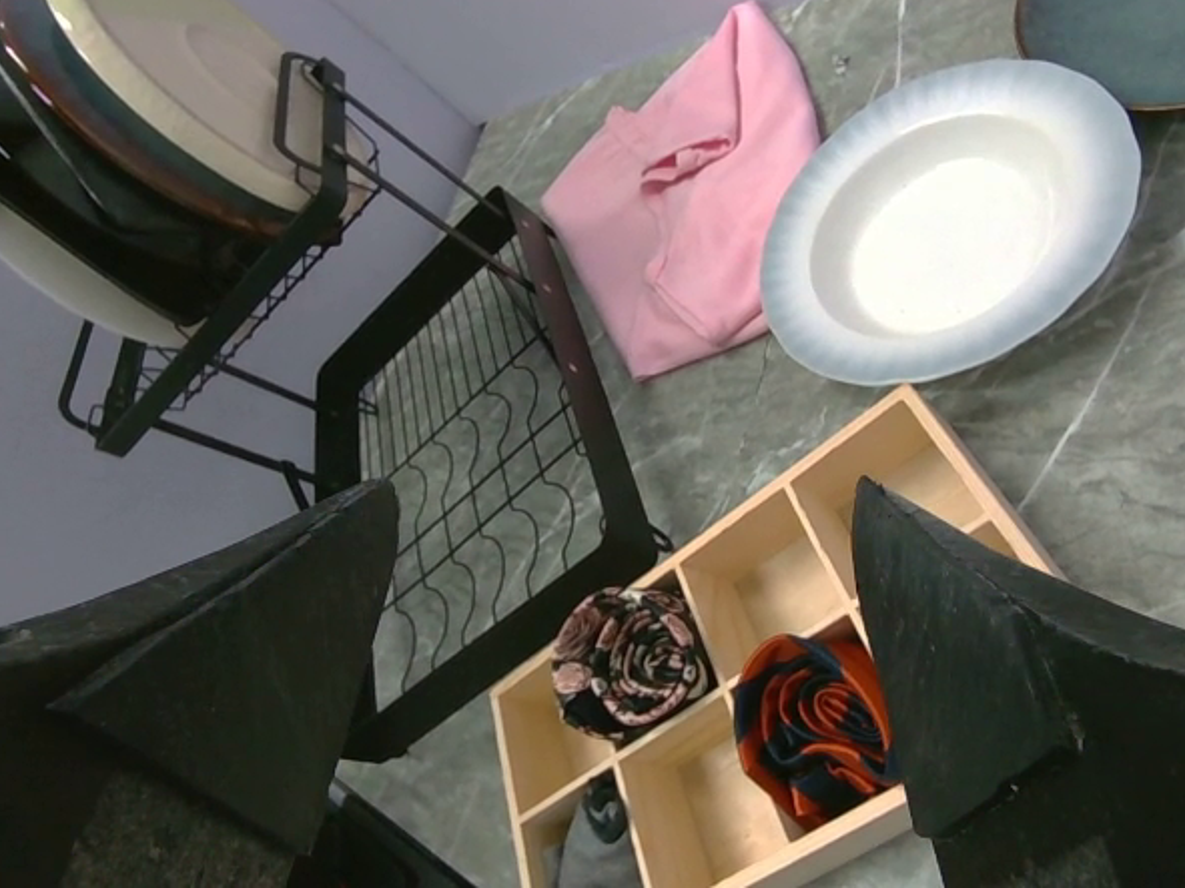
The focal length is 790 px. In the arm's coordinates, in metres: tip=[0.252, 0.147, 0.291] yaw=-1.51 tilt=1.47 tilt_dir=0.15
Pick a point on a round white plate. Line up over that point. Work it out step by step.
Round white plate: pixel (949, 221)
Spot straight below the gripper: (1062, 719)
Offset right in the picture ≈ 0.013 m, ignoring height (the point only appears left of the landing spot because of the viewpoint)
Offset up in the picture ≈ 0.267 m
Picture right, in the arm's axes = (cos(yaw), sin(yaw)) = (cos(-1.51), sin(-1.51)) = (0.061, -0.998)
Picture up, in the arm's axes = (-sin(yaw), cos(yaw)) = (0.998, 0.061)
Move = offset right * picture right + offset up * picture up = 0.013 * (0.061, -0.998) + 0.267 * (0.998, 0.061) = (0.267, 0.003) m
New position = tip + move = (0.252, 0.147) + (0.267, 0.003) = (0.519, 0.150) m
Distance to move = sqrt(0.267^2 + 0.003^2) = 0.267 m
Lined up before the move (within 0.02 m)? 0.267 >= 0.02, so no
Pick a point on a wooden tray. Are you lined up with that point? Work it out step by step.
Wooden tray: pixel (766, 572)
Spot straight below the gripper: (1062, 719)
Offset right in the picture ≈ -0.134 m
Offset up in the picture ≈ 0.093 m
Picture right, in the arm's axes = (cos(yaw), sin(yaw)) = (cos(-1.51), sin(-1.51)) = (0.061, -0.998)
Picture up, in the arm's axes = (-sin(yaw), cos(yaw)) = (0.998, 0.061)
Move = offset right * picture right + offset up * picture up = -0.134 * (0.061, -0.998) + 0.093 * (0.998, 0.061) = (0.085, 0.139) m
New position = tip + move = (0.252, 0.147) + (0.085, 0.139) = (0.337, 0.286) m
Distance to move = sqrt(0.085^2 + 0.139^2) = 0.163 m
Lined up (within 0.02 m)? 0.163 >= 0.02, so no
